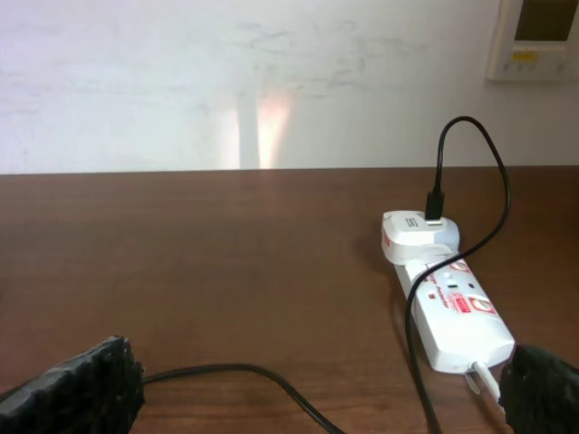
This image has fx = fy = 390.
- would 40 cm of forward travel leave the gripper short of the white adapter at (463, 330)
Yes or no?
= no
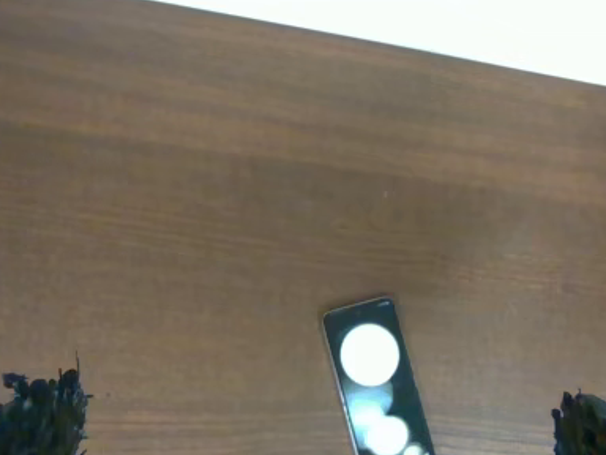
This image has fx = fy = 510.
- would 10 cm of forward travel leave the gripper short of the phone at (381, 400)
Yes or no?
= yes
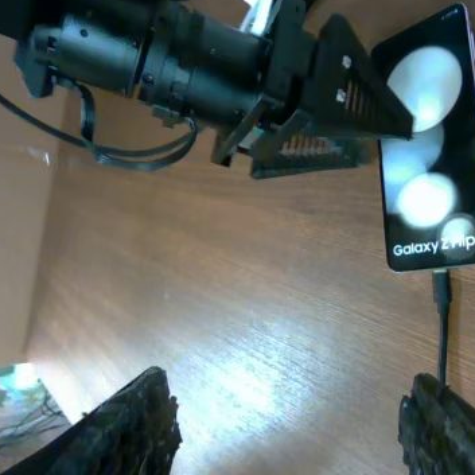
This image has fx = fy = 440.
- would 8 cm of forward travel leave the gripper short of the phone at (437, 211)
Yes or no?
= yes
